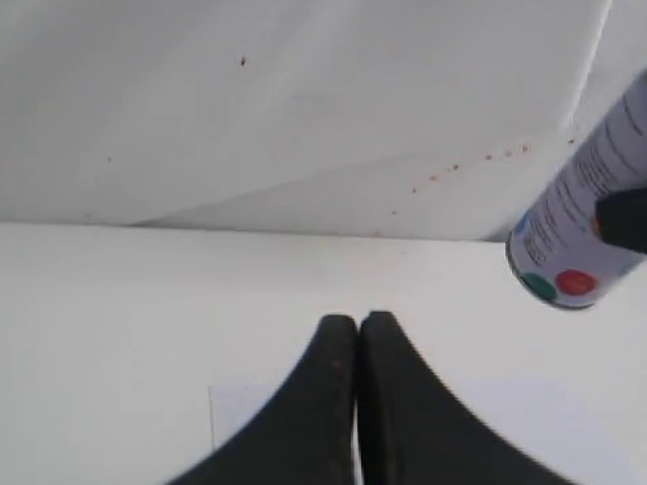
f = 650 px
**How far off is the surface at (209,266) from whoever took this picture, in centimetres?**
66 centimetres.

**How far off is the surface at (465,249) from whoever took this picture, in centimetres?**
79 centimetres.

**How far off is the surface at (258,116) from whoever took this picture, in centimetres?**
66 centimetres.

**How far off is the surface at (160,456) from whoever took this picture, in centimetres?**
45 centimetres.

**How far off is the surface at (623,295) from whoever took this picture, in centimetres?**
76 centimetres.

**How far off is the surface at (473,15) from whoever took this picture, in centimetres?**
63 centimetres.

